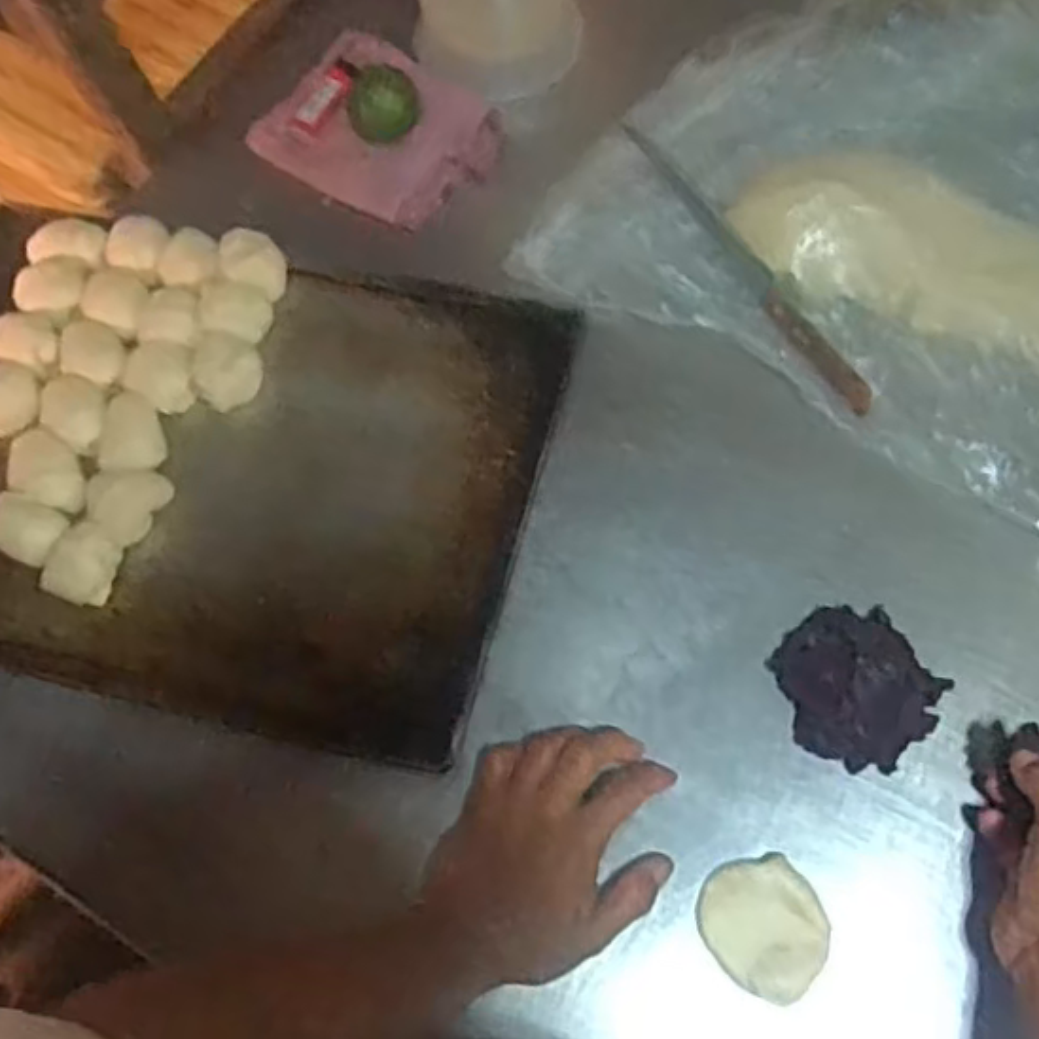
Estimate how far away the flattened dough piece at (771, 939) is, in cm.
59.8
